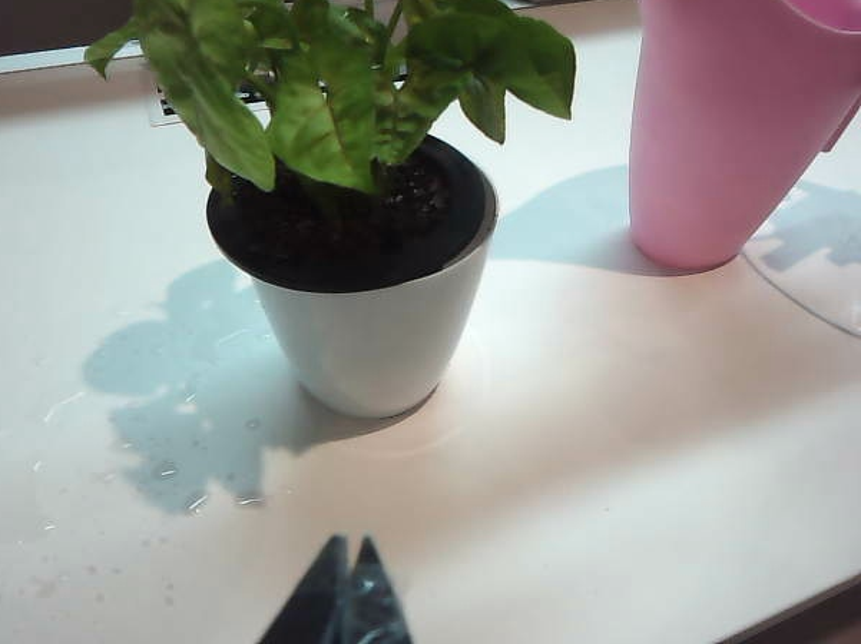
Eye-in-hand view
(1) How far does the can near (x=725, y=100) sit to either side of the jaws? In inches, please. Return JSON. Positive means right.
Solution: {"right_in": 7.1}
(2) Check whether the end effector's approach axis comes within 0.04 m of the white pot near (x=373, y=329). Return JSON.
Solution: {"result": false}
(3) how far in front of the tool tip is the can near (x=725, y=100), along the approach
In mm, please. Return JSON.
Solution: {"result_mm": 310}
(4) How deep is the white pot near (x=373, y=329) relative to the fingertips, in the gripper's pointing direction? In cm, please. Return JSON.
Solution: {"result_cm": 18.8}
